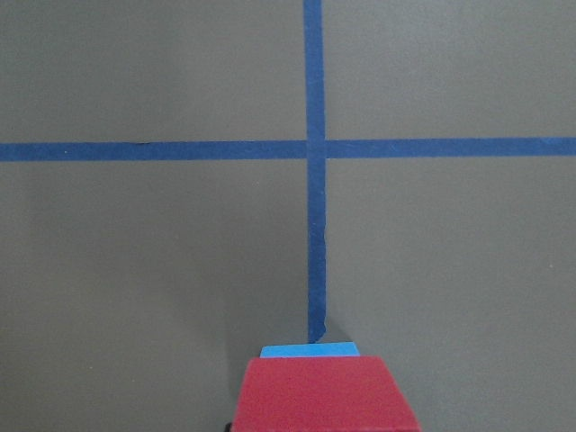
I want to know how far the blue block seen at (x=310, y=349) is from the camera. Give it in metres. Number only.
0.220

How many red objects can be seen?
One

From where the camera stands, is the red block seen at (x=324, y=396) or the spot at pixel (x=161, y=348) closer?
red block seen at (x=324, y=396)

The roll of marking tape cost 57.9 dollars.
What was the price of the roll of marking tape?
57.9 dollars

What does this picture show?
A gray surface marked with crossing strips of blue tape, with a red block-like object in front of a light blue one at the bottom edge.

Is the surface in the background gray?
Yes, it is gray.

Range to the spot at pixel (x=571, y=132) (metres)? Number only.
0.224

